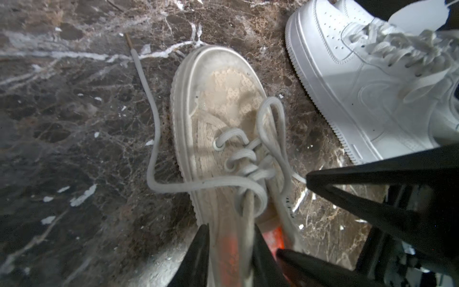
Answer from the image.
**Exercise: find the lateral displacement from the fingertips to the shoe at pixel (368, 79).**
Right by 0.181 m

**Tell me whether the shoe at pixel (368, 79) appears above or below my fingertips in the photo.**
Above

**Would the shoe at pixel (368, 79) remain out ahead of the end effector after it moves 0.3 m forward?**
No

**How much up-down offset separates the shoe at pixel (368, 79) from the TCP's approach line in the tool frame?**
Up by 0.059 m

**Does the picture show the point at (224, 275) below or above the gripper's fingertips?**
Below

